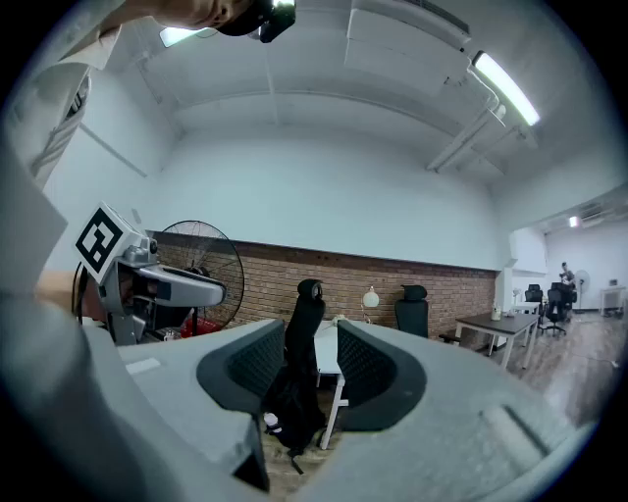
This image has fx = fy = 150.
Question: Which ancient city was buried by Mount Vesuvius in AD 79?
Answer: Pompeii

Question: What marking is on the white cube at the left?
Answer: It has a black and white square marker pattern.

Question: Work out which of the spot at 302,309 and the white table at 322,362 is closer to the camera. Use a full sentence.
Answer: Between the spot at 302,309 and the white table at 322,362, the lens is nearest to the white table at 322,362.

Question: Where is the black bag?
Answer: The black bag is next to the leg of a white table.

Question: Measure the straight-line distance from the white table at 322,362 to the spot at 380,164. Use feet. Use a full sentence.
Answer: The 3D distance between the white table at 322,362 and the spot at 380,164 comes to 6.7 feet.

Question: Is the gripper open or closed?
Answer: It's open.

